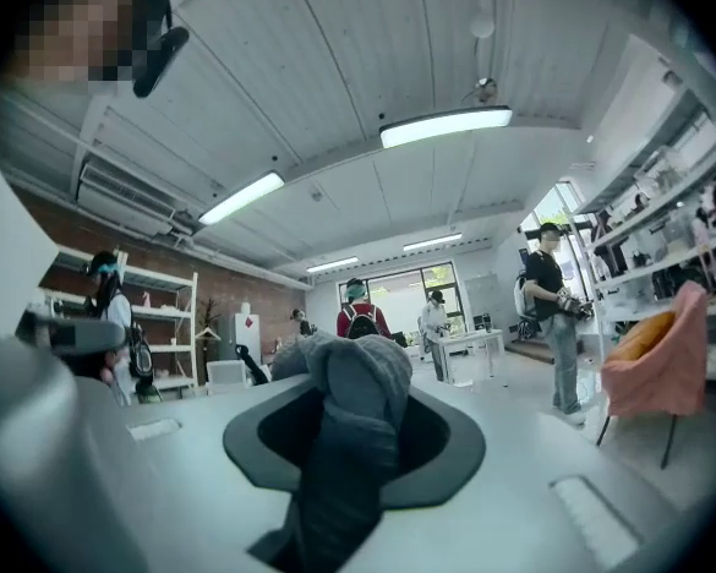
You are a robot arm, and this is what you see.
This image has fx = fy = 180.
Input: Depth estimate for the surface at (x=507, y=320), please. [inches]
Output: It's roughly 152.0 inches from the lens.
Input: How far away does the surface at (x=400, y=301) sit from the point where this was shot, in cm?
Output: 510.0 centimetres from the camera.
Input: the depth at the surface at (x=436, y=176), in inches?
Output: Estimated at 84.9 inches.
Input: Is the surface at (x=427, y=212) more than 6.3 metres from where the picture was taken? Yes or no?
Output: no
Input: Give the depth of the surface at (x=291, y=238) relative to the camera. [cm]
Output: The surface at (x=291, y=238) sits about 331.4 centimetres away.
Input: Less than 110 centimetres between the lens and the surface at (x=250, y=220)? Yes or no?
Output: no
